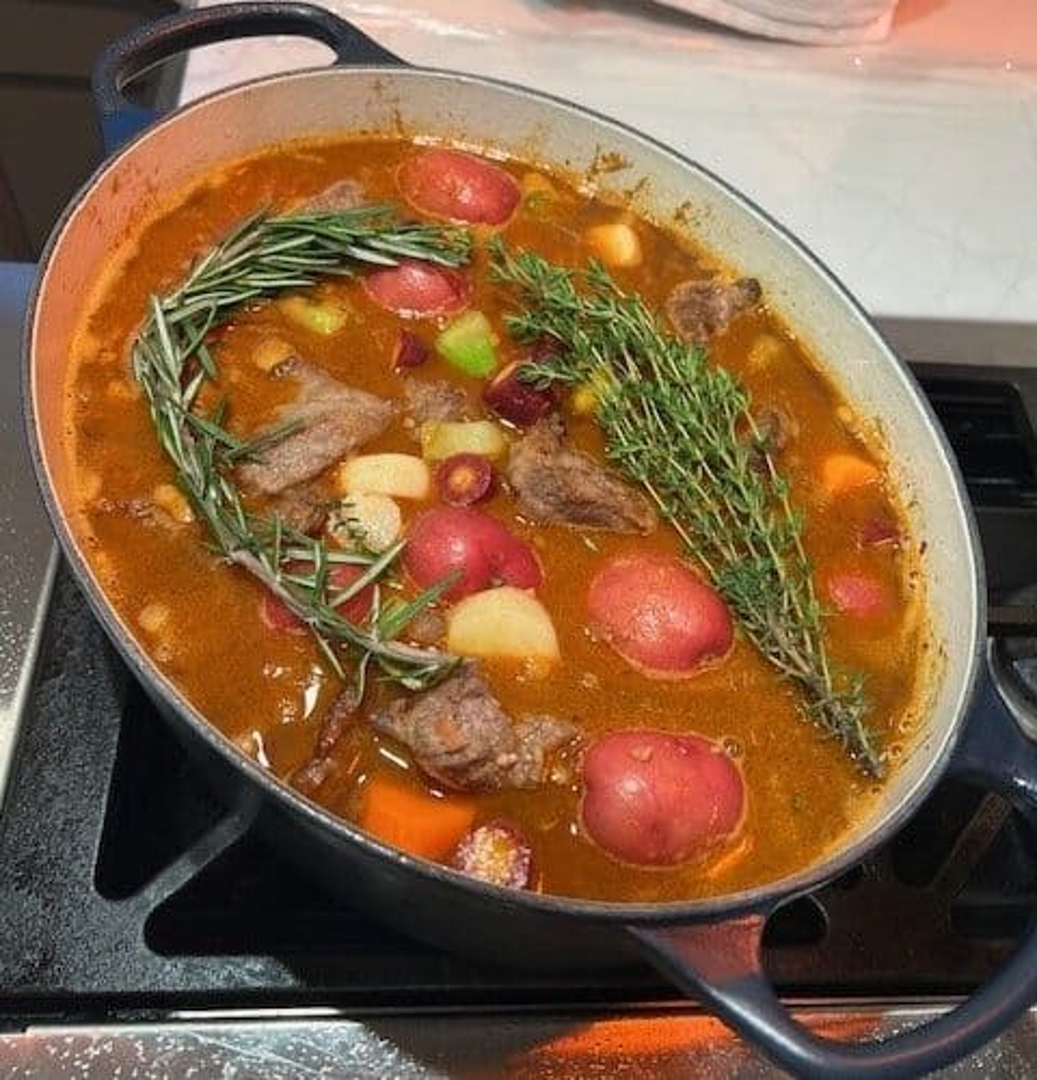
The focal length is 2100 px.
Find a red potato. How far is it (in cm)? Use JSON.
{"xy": [660, 795], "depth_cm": 58.2}
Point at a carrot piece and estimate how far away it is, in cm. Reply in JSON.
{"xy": [415, 817], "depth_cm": 58.0}
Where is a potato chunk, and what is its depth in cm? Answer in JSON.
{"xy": [504, 627], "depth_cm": 60.9}
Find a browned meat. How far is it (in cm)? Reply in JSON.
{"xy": [474, 735], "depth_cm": 57.3}
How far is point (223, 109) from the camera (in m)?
0.70
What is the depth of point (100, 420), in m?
0.63
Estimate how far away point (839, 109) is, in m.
0.90
